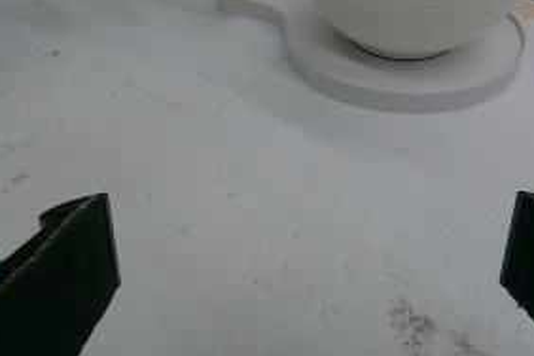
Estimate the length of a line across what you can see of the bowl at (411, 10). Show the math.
True span ≈ 10.8 cm
Opposite edges: (320, 12), (508, 12)
Apparent span = 508 − 320 = 188 px
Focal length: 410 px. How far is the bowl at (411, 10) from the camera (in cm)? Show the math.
Distance = focal length × true span ÷ apparent span = 410 × 10.8 ÷ 188 = 23.6 cm
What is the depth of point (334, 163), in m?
0.23
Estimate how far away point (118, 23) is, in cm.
36.2
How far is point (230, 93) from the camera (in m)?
0.28
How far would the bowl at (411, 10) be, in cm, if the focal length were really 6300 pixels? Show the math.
Distance = focal length × true span ÷ apparent span = 6300 × 10.8 ÷ 188 = 361.9 cm
